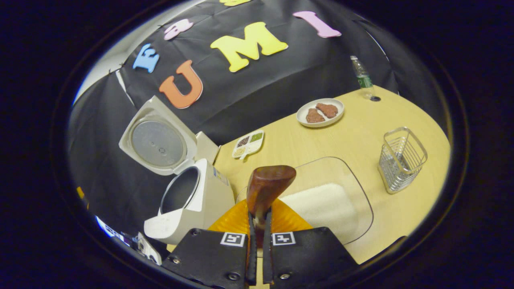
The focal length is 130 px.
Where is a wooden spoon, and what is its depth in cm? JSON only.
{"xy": [265, 189], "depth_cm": 8.2}
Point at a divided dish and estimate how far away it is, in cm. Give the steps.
Pixel: (248, 144)
Endpoints: (231, 153), (264, 136)
Size in the image = sqrt((264 - 231)**2 + (153 - 136)**2) = 37 px
Real size ~ 17.0 cm
Depth = focal length * real size / size in the image = 130 * 17.0 / 37 = 59.7 cm
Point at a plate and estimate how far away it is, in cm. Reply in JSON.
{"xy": [319, 112], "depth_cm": 47.4}
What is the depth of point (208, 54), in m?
0.503
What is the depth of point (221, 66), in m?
0.554
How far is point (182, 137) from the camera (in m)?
0.306
